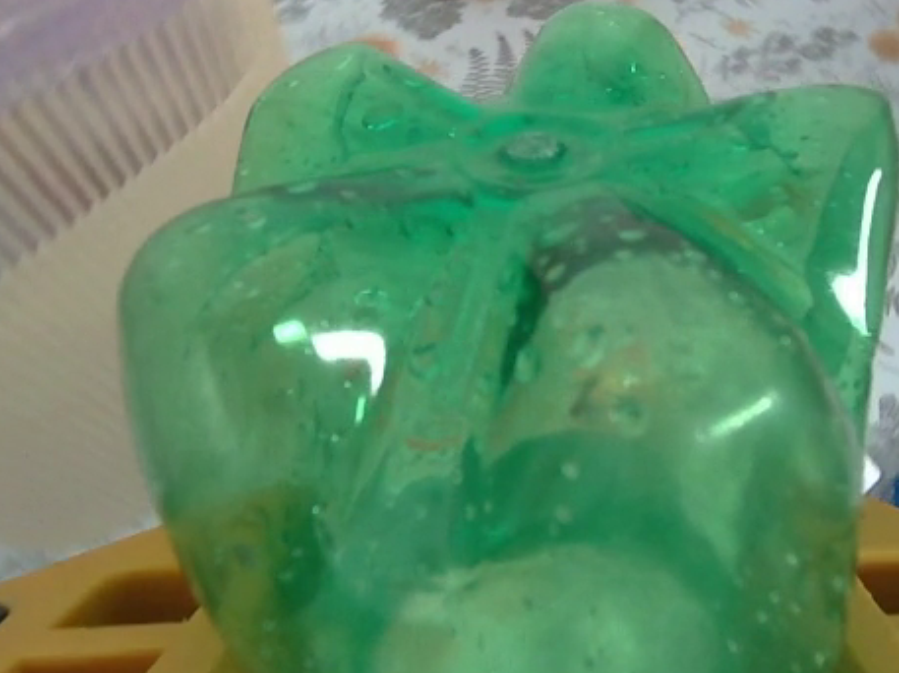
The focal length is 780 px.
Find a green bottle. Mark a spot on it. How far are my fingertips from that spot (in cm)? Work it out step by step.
Where the fingertips would meet: pixel (532, 519), depth ≈ 9.3 cm
Green bottle: pixel (500, 378), depth ≈ 6.2 cm
Forward = object depth - fingertip depth = 6.2 - 9.3 = -3.1 cm
Right of the fingertips ≈ -0.3 cm
Down from the fingertips ≈ -2.3 cm
Straight-line distance = √(forward² + right² + down²) = √((-3.1)² + (-0.3)² + (-2.3)²) = 3.9 cm
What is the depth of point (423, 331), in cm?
6.3
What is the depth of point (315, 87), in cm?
9.4
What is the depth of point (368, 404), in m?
0.062
